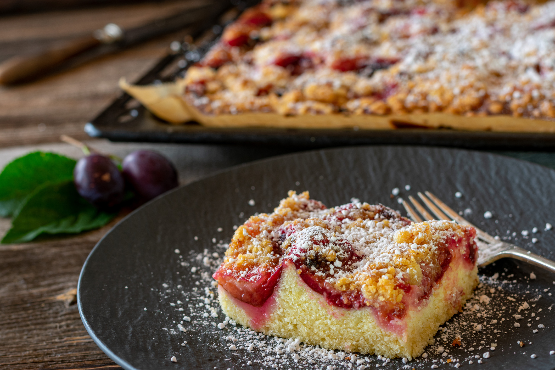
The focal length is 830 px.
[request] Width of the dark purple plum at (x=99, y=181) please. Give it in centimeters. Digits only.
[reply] 2.9
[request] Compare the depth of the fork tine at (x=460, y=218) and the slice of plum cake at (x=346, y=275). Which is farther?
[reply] fork tine
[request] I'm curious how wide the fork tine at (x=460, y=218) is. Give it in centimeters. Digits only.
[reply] 0.3
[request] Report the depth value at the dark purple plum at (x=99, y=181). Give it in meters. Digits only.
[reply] 0.404
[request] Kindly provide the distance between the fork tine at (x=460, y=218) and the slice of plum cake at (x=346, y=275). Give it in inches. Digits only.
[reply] 3.2
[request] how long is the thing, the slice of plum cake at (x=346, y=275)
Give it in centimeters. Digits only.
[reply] 9.2
